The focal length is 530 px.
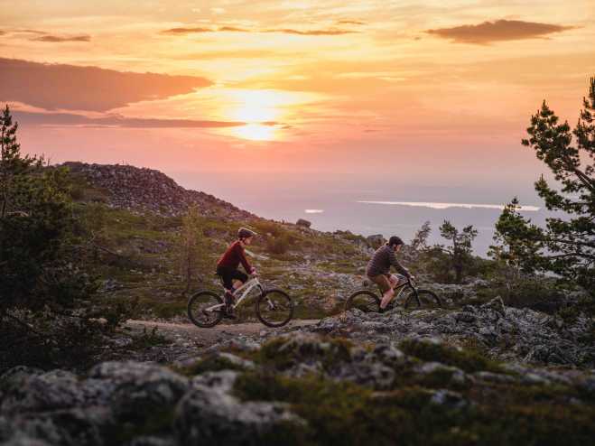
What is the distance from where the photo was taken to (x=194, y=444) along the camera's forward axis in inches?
269

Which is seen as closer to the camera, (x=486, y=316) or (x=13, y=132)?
(x=13, y=132)

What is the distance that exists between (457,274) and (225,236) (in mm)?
23656

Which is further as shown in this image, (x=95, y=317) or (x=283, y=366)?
(x=95, y=317)

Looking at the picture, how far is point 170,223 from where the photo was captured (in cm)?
5478

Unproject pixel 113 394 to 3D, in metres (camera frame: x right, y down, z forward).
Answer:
(-2.85, 2.66, 8.23)

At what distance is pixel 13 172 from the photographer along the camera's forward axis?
17.3m

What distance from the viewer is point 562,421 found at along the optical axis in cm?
785

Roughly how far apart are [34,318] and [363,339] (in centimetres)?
1079

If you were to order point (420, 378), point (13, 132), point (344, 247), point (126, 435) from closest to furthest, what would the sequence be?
point (126, 435), point (420, 378), point (13, 132), point (344, 247)

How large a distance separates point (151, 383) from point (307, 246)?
4852 centimetres

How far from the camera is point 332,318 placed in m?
21.5

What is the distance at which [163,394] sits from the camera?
794 cm

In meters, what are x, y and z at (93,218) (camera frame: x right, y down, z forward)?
(-12.69, -0.25, 33.09)

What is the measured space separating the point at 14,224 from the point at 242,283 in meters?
8.02

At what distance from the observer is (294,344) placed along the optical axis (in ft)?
33.1

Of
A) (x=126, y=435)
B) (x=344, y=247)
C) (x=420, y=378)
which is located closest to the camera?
(x=126, y=435)

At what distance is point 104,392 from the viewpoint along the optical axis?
326 inches

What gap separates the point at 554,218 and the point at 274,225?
4219 cm

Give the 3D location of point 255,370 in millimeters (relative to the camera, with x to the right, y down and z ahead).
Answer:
(-728, 2533, 9133)

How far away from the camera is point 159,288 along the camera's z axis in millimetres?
30984

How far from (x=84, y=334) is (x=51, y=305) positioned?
1410 mm

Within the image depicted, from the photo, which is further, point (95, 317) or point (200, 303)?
point (200, 303)
